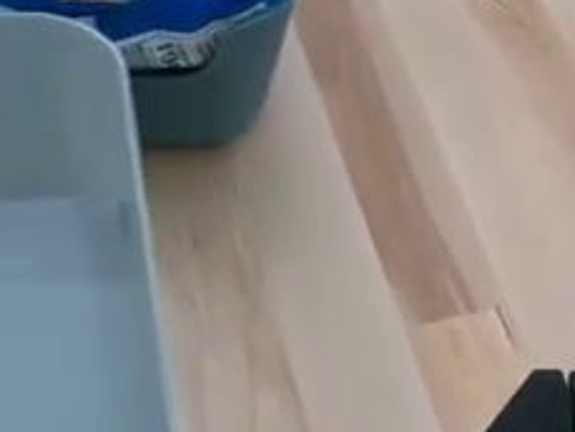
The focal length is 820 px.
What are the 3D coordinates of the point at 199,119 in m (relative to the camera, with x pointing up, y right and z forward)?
(0.036, -0.030, 0.323)

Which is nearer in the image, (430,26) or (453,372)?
(453,372)

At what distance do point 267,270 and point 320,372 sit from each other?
4.6cm

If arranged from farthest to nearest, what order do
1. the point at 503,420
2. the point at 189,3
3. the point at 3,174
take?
the point at 3,174 → the point at 189,3 → the point at 503,420

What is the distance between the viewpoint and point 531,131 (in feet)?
1.197

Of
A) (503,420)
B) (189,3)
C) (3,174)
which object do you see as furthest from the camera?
(3,174)

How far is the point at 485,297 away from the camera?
1.026 ft

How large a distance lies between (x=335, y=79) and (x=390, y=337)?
130mm

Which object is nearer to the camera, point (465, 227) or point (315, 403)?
point (315, 403)

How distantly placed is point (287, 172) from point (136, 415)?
4.55 inches

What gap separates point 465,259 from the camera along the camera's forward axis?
322 mm

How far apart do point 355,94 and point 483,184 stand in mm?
71

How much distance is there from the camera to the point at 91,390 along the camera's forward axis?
0.282 meters

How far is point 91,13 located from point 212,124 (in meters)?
0.069

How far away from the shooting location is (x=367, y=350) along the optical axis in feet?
0.976

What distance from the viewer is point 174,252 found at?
318 millimetres

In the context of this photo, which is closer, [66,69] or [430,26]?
[66,69]

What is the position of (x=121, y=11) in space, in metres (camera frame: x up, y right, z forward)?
(0.062, -0.048, 0.273)

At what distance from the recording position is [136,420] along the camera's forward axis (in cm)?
27.7

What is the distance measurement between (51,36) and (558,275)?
0.658 ft

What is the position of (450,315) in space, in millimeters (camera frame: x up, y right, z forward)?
(-38, 63, 308)

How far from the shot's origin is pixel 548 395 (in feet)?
0.293

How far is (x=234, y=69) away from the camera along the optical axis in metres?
0.301
